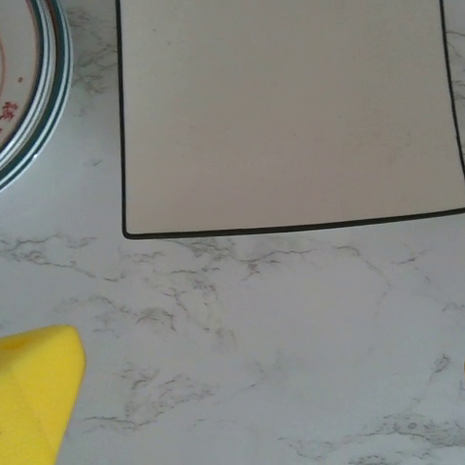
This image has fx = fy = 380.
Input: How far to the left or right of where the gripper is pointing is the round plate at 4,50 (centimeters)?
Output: 16.3 centimeters left
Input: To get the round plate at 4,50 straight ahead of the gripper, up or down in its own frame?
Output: up
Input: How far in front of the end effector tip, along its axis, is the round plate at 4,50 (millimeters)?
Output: 177 millimeters
